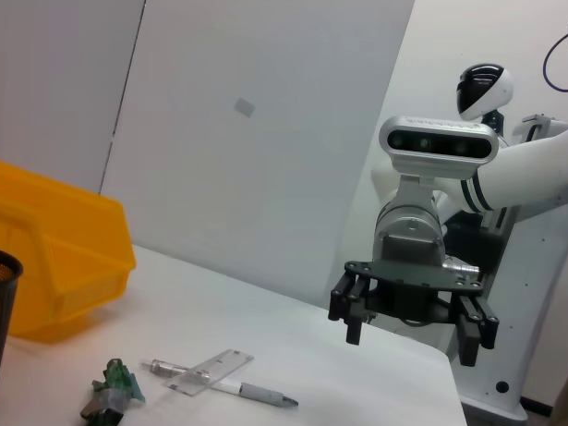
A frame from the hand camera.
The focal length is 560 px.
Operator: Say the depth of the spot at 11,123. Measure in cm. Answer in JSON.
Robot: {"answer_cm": 68.4}
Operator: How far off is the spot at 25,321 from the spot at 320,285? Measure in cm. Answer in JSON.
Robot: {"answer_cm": 48.5}
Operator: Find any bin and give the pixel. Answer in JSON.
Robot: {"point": [58, 251]}
